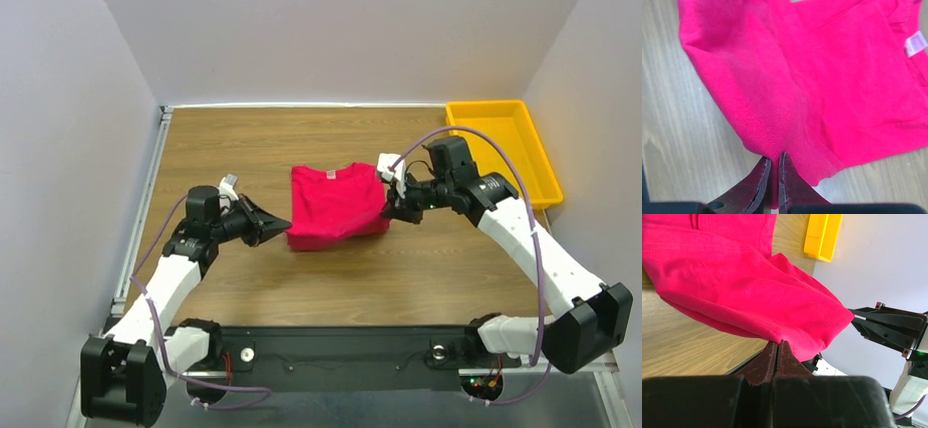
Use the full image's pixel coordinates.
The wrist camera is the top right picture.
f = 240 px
The photo places the small white label @ column 916, row 43 at a depth of 0.342 m.
The physical width of the small white label @ column 916, row 43 comes out to 0.031 m.
